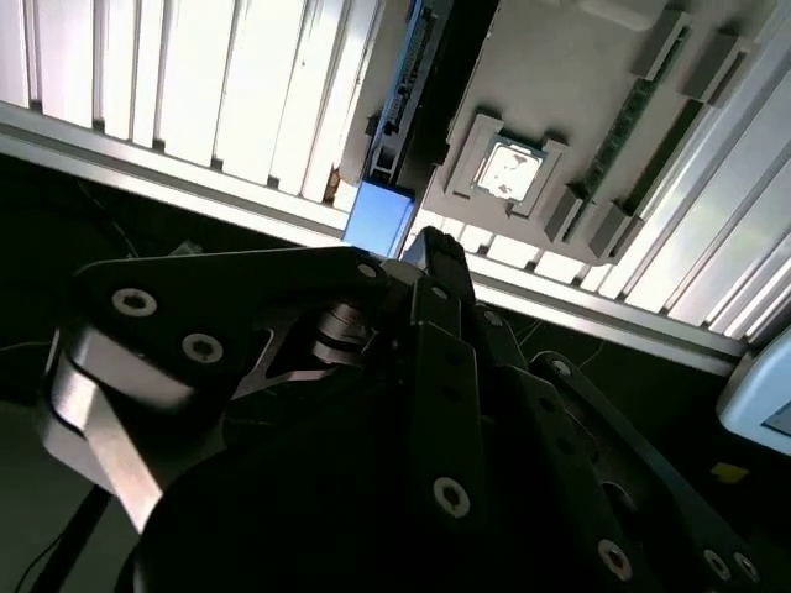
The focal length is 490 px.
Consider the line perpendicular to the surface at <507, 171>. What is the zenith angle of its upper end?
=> 1°
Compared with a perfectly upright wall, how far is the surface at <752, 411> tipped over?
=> 87°
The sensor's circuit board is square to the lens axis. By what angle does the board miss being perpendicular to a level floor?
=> 58°
